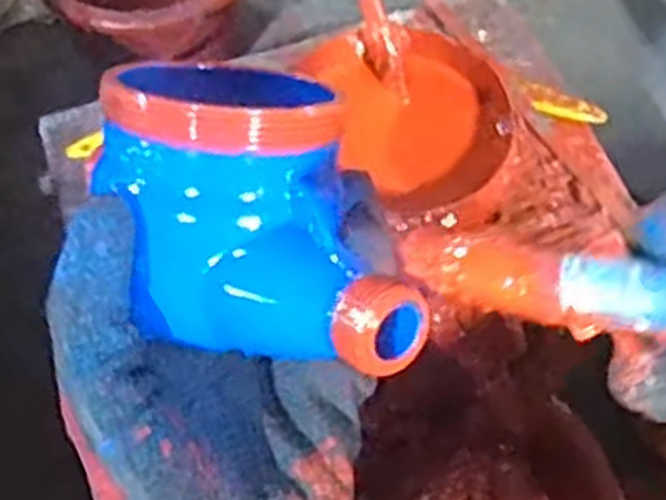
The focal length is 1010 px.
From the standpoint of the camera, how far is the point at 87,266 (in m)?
0.283

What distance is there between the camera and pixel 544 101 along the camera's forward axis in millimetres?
771

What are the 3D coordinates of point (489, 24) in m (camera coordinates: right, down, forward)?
(0.126, -0.183, 0.818)

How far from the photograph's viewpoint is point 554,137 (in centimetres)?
75.8

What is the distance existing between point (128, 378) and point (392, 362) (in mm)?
75

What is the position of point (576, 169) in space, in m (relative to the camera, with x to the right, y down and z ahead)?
(0.177, -0.059, 0.747)

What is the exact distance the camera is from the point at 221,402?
319 millimetres

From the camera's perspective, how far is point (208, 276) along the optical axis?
0.305 metres

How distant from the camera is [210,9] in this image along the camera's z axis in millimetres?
879

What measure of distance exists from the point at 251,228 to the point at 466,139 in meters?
0.363

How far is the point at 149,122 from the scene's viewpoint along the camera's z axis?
0.981 ft

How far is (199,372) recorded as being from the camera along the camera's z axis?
0.322 meters

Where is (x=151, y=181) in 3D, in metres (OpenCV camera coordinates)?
(-0.054, -0.021, 0.299)

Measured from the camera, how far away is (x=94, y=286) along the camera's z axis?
0.283m

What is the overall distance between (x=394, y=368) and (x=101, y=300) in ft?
0.276

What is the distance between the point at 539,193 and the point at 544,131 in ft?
0.168
